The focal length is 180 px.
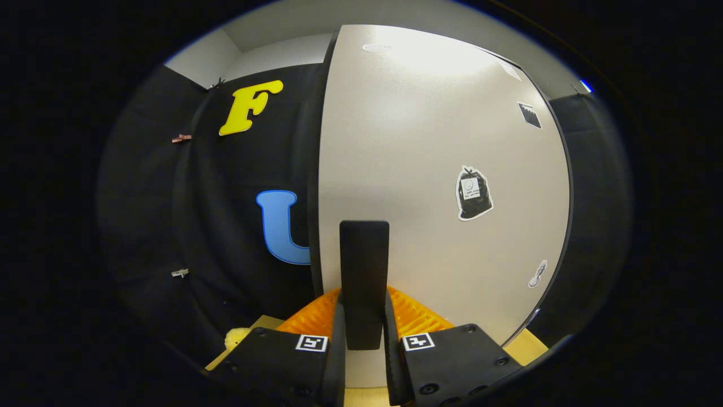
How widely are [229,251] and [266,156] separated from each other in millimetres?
422

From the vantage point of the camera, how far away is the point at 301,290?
569 millimetres

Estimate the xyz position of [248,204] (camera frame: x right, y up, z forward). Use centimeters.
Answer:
(-40.2, 2.4, 54.1)

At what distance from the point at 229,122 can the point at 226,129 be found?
39mm

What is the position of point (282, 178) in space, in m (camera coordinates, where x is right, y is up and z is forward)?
(-0.271, 0.122, 0.552)

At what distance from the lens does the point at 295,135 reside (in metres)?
0.545

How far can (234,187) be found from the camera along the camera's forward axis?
531mm

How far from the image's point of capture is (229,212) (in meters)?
0.531

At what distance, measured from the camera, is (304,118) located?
542 millimetres

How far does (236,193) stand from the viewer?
1.750 feet

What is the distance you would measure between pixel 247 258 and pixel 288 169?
392 mm

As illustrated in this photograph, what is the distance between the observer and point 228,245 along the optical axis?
0.530m

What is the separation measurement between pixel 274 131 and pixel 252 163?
0.151 m

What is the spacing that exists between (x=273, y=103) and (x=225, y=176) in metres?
0.362

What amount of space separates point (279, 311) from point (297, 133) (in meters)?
0.764

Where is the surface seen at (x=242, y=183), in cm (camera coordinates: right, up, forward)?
(-43.1, 10.7, 53.4)

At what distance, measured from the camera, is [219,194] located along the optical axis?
52.1 cm

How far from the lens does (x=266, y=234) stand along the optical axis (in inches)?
21.66
